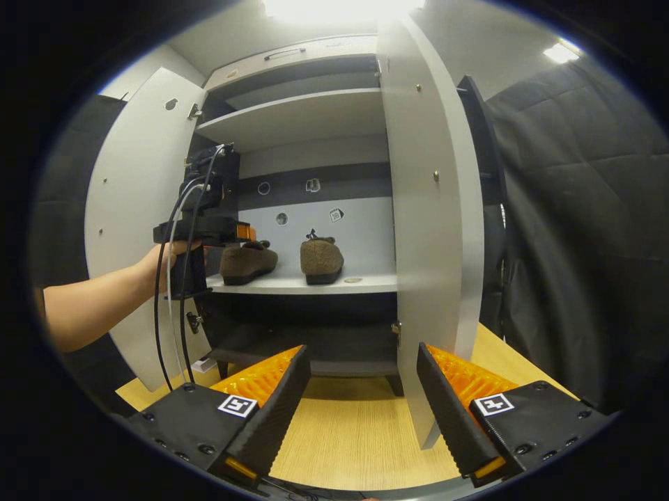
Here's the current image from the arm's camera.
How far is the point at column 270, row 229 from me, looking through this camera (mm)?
Looks like 690 mm.

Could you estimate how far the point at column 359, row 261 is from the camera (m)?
Depth: 0.663 m.

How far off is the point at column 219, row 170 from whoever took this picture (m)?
About 0.576 m from the camera.

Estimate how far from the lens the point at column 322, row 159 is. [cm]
Roughly 63.8 cm from the viewpoint.

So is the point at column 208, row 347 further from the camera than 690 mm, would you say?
no

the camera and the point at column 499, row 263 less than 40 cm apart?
no

